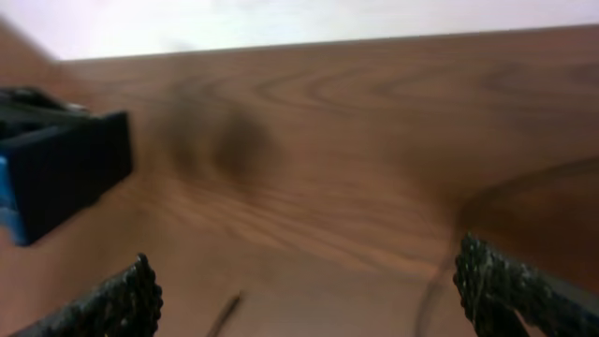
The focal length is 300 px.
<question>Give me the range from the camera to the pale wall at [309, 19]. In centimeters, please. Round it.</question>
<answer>The camera is 47 centimeters from the pale wall at [309, 19].</answer>
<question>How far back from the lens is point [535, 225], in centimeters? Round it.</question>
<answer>Roughly 29 centimeters.</answer>
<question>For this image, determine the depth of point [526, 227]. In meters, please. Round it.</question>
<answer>It's roughly 0.29 meters from the lens.</answer>
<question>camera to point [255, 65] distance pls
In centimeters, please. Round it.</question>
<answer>Close to 54 centimeters.</answer>
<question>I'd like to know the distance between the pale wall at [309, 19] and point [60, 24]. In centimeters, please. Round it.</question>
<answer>Looks like 60 centimeters.</answer>
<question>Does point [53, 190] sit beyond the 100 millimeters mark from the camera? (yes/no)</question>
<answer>yes</answer>
